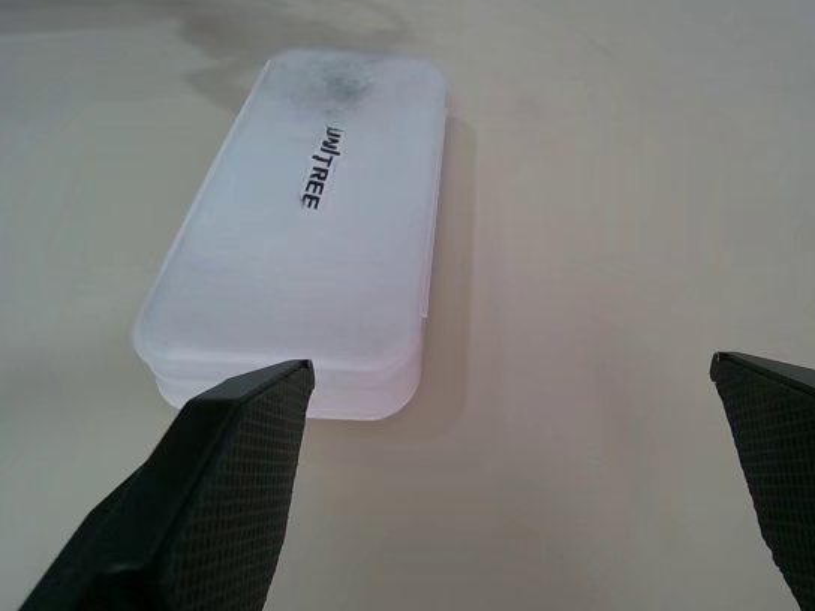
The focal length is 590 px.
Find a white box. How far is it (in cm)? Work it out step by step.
Location: (301, 255)
Edge pixels: (184, 222), (432, 245)
Span in pixels = √((432 - 184)² + (245 - 222)²) = 249 px
Real span ≈ 7.5 cm
Distance from the camera = focal length · real span / span in pixels = 590 · 7.5 / 249 = 17.8 cm
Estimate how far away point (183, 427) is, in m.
0.069
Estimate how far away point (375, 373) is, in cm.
15.2
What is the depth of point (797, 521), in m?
0.077
